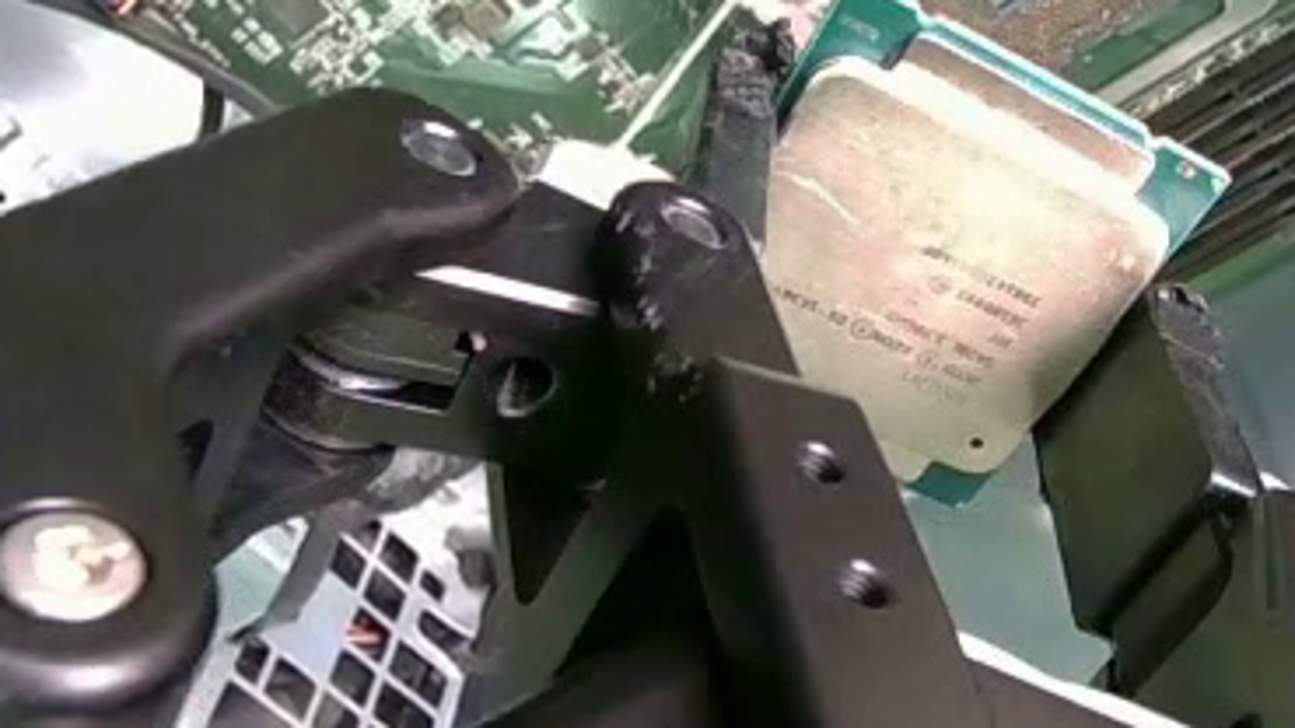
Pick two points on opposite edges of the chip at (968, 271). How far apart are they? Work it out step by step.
True span ≈ 3.9 cm
Opposite edges: (769, 160), (1099, 344)
Span in the image = √((1099 - 769)² + (344 - 160)²) = 378 px
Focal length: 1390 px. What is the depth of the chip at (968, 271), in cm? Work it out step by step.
Depth = focal length · true span / span in the image = 1390 · 3.9 / 378 = 14.3 cm
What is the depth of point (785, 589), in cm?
7.7
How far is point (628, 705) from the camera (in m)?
0.074
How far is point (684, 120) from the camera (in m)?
0.281
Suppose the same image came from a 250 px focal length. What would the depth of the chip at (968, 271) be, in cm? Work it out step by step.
Depth = focal length · true span / span in the image = 250 · 3.9 / 378 = 2.6 cm
